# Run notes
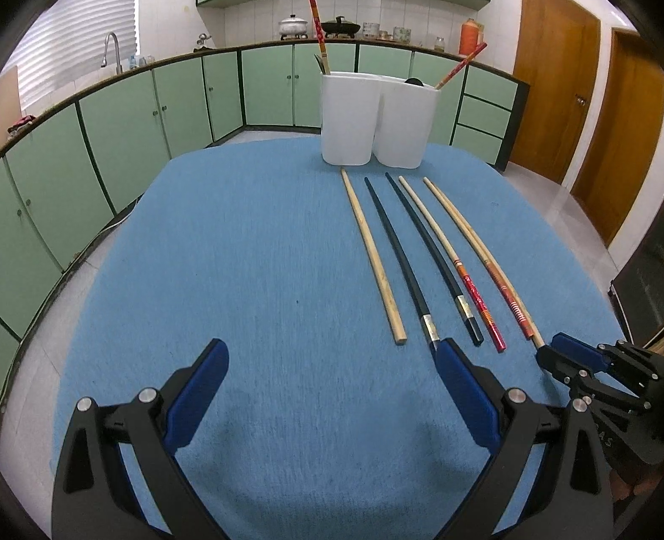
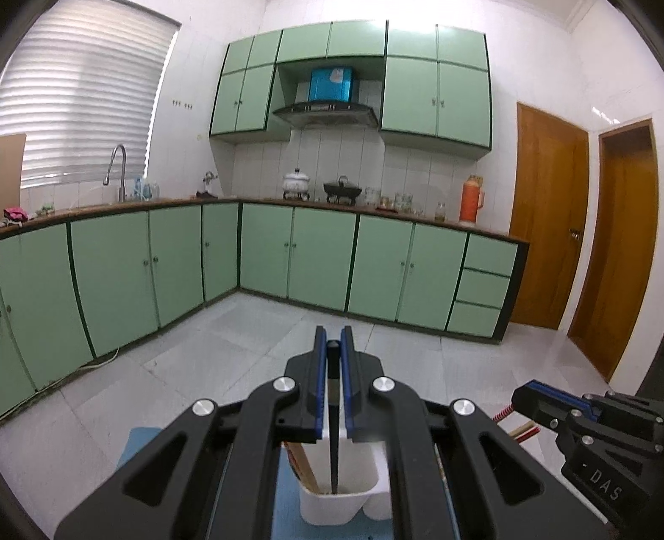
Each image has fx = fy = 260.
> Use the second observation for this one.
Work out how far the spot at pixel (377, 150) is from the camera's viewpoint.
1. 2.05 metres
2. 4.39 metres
1
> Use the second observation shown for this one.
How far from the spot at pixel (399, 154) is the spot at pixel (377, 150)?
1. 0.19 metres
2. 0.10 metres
1
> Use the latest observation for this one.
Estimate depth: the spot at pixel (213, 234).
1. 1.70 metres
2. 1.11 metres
1
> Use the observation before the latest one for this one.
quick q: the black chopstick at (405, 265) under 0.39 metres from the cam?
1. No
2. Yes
2
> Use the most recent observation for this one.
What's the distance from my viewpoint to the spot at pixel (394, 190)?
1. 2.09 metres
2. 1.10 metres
1
